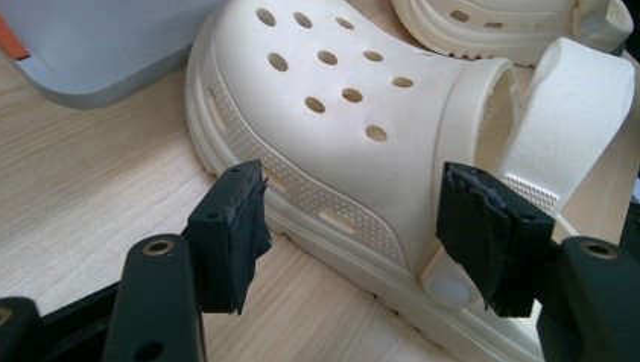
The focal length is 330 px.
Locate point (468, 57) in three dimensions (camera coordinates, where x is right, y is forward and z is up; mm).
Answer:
(132, 291, 110)

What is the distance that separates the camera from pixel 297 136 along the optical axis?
0.438 ft

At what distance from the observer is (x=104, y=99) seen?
16.5cm

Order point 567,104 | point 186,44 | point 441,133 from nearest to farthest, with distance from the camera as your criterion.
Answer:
point 567,104, point 441,133, point 186,44

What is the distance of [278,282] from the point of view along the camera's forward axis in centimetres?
16.6

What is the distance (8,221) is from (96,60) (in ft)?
0.28

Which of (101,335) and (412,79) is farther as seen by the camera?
(412,79)

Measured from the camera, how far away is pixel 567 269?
6.3cm

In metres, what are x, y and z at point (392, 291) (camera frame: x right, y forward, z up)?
(0.035, 0.159, -0.053)

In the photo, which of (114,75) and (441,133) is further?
(114,75)

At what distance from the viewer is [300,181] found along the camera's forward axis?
0.14 m

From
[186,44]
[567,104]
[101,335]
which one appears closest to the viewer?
[101,335]

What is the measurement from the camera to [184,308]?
54 mm

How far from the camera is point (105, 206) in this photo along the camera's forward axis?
151 millimetres

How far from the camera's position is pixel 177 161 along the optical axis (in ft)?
0.56

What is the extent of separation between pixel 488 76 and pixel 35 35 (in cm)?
20.6

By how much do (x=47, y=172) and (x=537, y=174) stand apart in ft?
0.64

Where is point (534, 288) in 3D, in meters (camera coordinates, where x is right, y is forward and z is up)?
(0.048, 0.074, -0.024)

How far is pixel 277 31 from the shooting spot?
140 millimetres

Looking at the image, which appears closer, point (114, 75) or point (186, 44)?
point (114, 75)

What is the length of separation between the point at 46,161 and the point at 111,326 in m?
0.14

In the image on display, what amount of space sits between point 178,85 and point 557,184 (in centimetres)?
18.3
